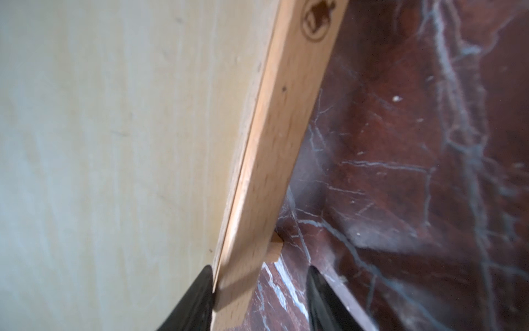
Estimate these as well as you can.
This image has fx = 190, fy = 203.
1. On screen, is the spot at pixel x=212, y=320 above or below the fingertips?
below
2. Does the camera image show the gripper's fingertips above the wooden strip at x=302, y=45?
no
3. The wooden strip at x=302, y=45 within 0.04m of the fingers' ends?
no
